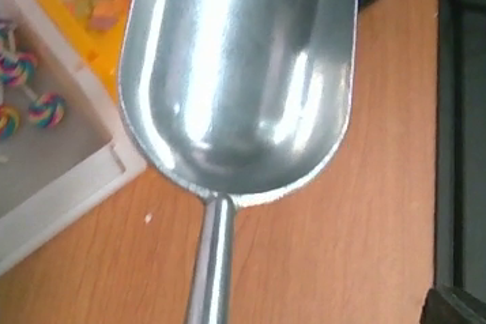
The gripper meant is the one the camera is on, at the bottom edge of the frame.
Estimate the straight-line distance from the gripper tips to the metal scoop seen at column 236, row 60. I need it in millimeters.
83 mm

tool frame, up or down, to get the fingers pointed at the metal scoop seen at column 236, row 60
up

